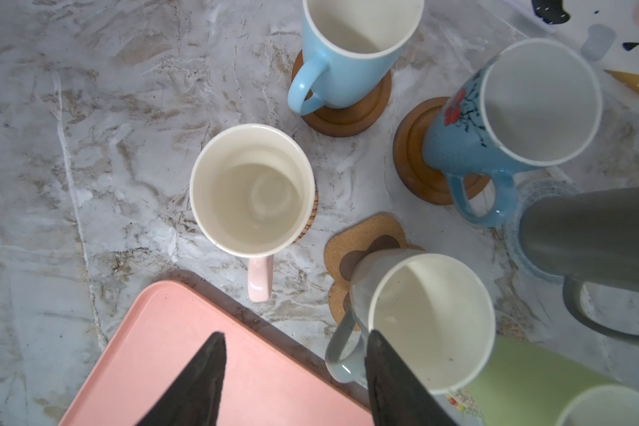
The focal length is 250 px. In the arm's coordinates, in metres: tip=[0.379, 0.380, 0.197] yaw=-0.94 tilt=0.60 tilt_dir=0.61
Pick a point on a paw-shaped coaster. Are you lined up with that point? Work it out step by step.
Paw-shaped coaster: pixel (378, 234)
Where the gripper would land if it went straight down: (295, 278)
Error right in the image ~ 0.087 m
Error up in the image ~ 0.043 m
Image right, in the arm's axes = (cos(yaw), sin(yaw)) = (cos(-0.94), sin(-0.94)) = (0.590, -0.808)
Image up, in the arm's axes = (-sin(yaw), cos(yaw)) = (0.808, 0.590)
Move = error right * image right + error up * image up = 0.087 * (0.590, -0.808) + 0.043 * (0.808, 0.590) = (0.086, -0.045) m
Target = tip + move = (0.379, 0.380) + (0.086, -0.045) = (0.465, 0.335) m
Length of the move = sqrt(0.086**2 + (-0.045)**2) = 0.097 m
Lined up (within 0.02 m)? 0.097 >= 0.02, so no
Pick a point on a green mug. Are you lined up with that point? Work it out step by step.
Green mug: pixel (532, 388)
Where the gripper would land if it went straight down: (295, 278)
Error right in the image ~ 0.166 m
Error up in the image ~ -0.058 m
Image right, in the arm's axes = (cos(yaw), sin(yaw)) = (cos(-0.94), sin(-0.94)) = (0.590, -0.808)
Image up, in the arm's axes = (-sin(yaw), cos(yaw)) = (0.808, 0.590)
Move = error right * image right + error up * image up = 0.166 * (0.590, -0.808) + (-0.058) * (0.808, 0.590) = (0.051, -0.168) m
Target = tip + move = (0.379, 0.380) + (0.051, -0.168) = (0.430, 0.212) m
Length of the move = sqrt(0.051**2 + (-0.168)**2) = 0.176 m
Lined up (within 0.02 m)? 0.176 >= 0.02, so no
